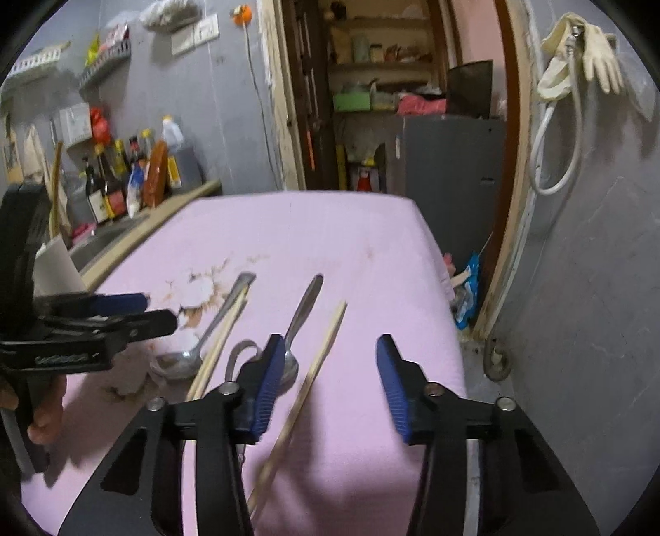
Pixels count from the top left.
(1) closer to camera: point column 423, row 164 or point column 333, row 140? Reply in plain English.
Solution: For point column 423, row 164 versus point column 333, row 140, closer to the camera is point column 423, row 164.
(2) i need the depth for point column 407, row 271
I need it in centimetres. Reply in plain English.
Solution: The range from the camera to point column 407, row 271 is 24.4 cm.
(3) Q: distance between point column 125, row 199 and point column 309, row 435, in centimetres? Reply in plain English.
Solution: In the real scene, point column 125, row 199 and point column 309, row 435 are separated by 85.5 cm, point to point.
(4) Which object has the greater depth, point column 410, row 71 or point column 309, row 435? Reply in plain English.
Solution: For point column 410, row 71 versus point column 309, row 435, the deeper object is point column 410, row 71.
